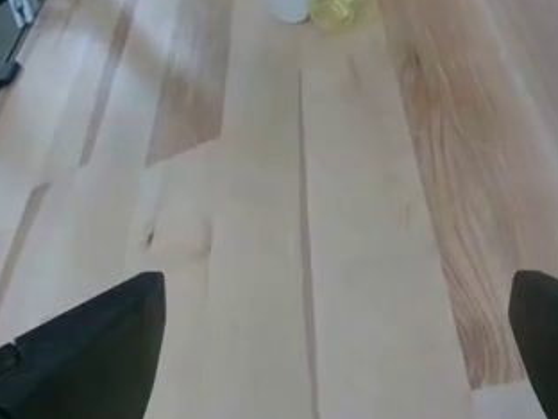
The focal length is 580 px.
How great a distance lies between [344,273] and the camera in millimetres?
196

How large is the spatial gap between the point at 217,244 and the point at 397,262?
8.0cm

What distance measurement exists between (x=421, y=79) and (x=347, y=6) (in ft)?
0.239

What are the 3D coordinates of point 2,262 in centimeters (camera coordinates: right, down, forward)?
(-14.8, 2.8, 31.2)

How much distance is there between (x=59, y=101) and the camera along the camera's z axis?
0.403 metres

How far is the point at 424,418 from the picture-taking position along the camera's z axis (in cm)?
15.5

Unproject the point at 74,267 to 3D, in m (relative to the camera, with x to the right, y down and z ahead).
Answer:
(-0.097, 0.027, 0.275)

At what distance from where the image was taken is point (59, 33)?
0.488 meters

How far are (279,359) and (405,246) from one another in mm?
55

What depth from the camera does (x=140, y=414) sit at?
0.310 feet

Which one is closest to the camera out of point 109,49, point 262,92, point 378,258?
point 378,258

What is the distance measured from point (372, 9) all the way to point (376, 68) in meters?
0.045

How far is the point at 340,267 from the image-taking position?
0.198 metres

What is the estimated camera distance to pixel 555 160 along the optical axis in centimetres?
18.0

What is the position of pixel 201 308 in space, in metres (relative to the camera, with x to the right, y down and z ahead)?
(-0.029, 0.037, 0.219)

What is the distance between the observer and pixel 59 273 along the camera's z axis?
0.916 ft

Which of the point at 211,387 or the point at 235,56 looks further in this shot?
the point at 235,56

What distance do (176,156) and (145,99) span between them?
0.070 metres

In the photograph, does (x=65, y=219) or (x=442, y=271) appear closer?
(x=442, y=271)

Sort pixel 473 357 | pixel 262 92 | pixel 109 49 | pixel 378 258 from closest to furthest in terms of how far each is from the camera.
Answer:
pixel 473 357, pixel 378 258, pixel 262 92, pixel 109 49

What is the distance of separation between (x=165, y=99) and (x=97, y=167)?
54 millimetres

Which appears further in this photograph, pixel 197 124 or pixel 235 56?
pixel 235 56

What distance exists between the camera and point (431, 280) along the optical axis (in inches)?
7.00
